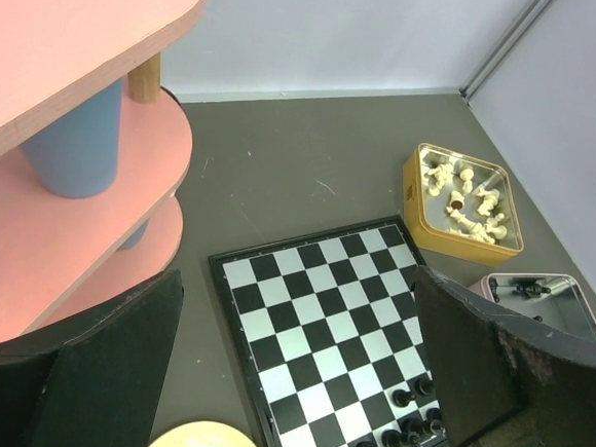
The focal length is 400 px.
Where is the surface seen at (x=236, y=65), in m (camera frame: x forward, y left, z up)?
(0.684, 0.104, 0.270)

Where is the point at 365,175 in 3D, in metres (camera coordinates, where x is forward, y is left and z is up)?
(0.705, -0.118, 0.084)

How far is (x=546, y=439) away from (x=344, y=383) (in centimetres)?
44.5

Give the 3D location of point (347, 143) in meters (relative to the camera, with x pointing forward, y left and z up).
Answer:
(0.734, -0.091, 0.146)

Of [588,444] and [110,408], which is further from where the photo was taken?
[110,408]

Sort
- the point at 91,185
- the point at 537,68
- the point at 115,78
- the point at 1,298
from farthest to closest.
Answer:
the point at 537,68 > the point at 91,185 > the point at 1,298 > the point at 115,78

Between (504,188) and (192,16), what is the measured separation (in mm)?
663

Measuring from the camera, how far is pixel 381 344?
52.6 centimetres

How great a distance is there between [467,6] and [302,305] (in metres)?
0.641

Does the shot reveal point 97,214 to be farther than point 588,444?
Yes

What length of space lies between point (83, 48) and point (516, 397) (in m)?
0.226

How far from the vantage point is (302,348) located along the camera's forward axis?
494 millimetres

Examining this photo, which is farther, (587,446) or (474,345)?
(474,345)

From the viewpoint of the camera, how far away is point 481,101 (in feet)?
3.131

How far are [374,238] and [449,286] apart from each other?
498 millimetres

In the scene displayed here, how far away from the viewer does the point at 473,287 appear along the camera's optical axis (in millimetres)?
620

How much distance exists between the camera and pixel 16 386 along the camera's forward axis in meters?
0.063

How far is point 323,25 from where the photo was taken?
67.7cm

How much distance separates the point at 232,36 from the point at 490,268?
0.569m

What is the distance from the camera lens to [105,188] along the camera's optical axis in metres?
0.336

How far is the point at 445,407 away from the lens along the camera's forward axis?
11.7 cm

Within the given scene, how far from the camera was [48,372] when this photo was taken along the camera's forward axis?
7.1 centimetres

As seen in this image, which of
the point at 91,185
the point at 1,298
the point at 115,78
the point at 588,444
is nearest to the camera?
the point at 588,444
